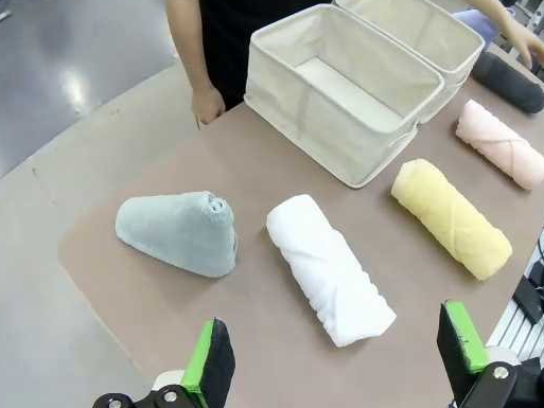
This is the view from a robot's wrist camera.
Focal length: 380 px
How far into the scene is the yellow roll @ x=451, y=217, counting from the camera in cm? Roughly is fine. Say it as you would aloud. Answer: fifty-four centimetres
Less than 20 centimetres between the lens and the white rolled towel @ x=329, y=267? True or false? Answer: false
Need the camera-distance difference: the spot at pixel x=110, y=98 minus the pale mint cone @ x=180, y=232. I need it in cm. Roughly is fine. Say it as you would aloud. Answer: one hundred forty centimetres
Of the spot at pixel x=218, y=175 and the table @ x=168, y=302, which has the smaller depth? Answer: the table @ x=168, y=302
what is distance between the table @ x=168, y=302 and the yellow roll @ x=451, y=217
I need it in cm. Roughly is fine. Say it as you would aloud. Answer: forty-three centimetres
